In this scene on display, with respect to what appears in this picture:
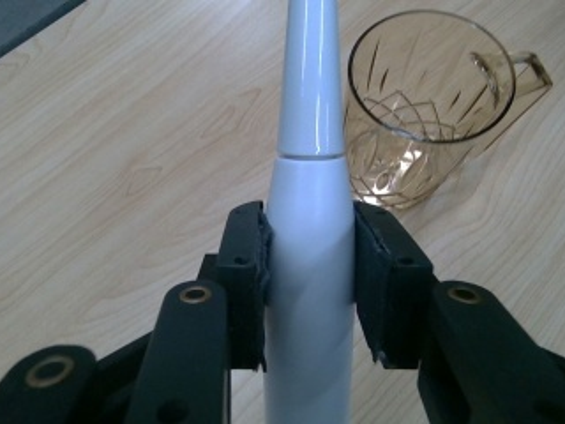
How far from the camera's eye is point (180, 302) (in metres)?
0.069

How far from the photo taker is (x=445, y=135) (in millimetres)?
250

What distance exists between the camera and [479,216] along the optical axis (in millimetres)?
262

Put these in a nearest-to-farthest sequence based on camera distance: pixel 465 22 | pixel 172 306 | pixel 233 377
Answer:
pixel 172 306, pixel 465 22, pixel 233 377

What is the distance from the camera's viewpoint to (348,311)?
0.100 m

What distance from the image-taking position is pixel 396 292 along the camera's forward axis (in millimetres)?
77

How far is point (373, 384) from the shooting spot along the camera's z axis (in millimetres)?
228

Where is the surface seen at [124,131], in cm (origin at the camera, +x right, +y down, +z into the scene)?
(-12.3, -6.3, 29.4)

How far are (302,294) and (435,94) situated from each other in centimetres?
19.5

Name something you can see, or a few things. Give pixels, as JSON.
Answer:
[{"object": "cut-glass amber mug", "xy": [424, 106]}]

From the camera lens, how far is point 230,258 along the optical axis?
78 millimetres

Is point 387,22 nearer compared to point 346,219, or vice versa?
point 346,219

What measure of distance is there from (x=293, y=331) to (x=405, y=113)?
21.4cm

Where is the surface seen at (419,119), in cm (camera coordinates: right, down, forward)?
(9.3, -6.3, 26.5)

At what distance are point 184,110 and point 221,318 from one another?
26.3cm

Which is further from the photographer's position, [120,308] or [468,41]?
[120,308]

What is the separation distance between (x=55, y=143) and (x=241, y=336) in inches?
11.17

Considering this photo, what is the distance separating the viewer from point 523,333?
62 millimetres
